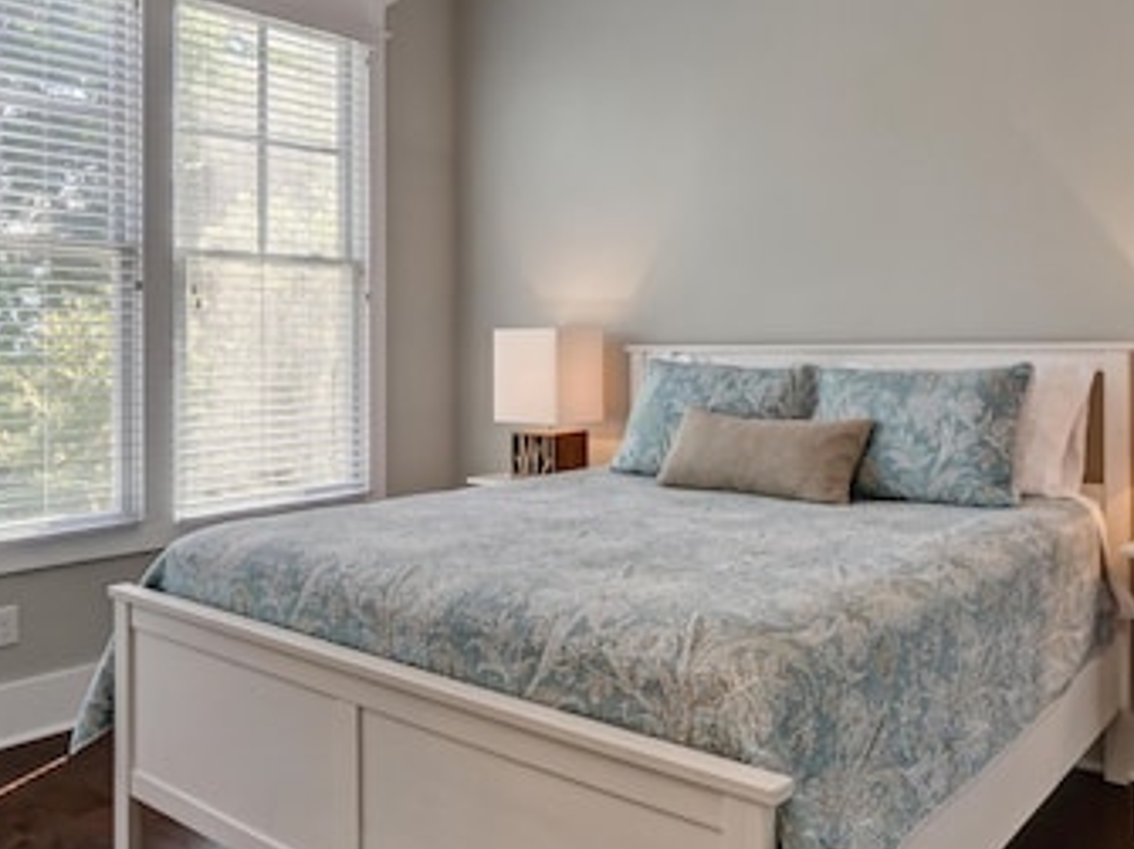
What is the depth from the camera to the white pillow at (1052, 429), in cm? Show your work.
Opposite edges: (1063, 363), (1046, 496)
Physical size across the view ≈ 35.6 cm
Apparent size = √((1063 - 1046)² + (496 - 363)²) = 134 px
Focal length ≈ 1070 px
Depth = focal length · physical size / apparent size = 1070 · 35.6 / 134 = 284.3 cm
